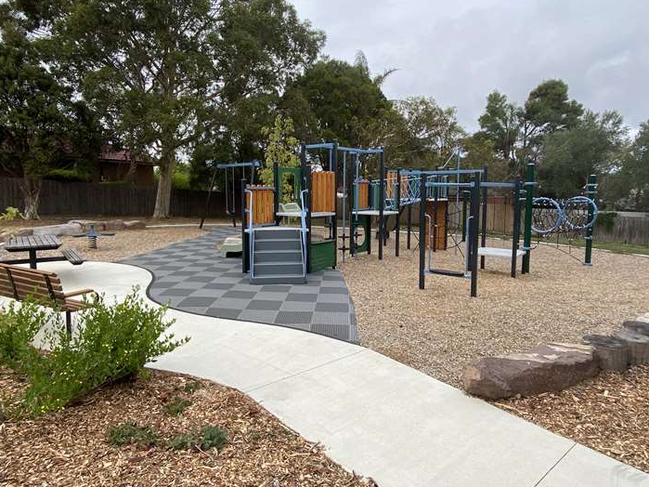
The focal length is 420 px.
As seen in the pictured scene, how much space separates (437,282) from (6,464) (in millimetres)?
6180

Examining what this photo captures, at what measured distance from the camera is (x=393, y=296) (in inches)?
238

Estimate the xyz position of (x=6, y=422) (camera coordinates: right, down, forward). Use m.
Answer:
(-1.82, 1.02, 2.41)

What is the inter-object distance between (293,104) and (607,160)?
17.0 m

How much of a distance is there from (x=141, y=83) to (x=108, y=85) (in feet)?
7.17

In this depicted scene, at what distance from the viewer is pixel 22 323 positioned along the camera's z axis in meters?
2.93

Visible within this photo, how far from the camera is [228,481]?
201 centimetres

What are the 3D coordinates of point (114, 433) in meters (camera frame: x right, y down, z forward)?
(-1.16, 1.05, 2.33)

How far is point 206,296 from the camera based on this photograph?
5.86 m

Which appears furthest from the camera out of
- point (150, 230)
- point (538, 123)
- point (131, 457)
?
point (538, 123)

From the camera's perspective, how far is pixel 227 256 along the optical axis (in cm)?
950

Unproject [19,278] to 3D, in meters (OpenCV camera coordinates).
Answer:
(-3.19, 0.36, 4.36)

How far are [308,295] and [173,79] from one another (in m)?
16.4

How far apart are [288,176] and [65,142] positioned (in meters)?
10.6

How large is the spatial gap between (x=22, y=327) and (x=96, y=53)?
18146mm

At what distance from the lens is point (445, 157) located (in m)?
19.8

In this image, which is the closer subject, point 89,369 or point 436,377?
point 89,369

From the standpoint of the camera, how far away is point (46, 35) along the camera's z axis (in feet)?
57.5

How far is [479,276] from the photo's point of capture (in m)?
7.76

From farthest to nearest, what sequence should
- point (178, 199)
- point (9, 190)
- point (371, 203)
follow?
point (178, 199)
point (9, 190)
point (371, 203)

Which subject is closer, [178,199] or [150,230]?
[150,230]

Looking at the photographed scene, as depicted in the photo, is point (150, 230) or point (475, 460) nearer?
point (475, 460)

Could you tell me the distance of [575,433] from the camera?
8.25 ft
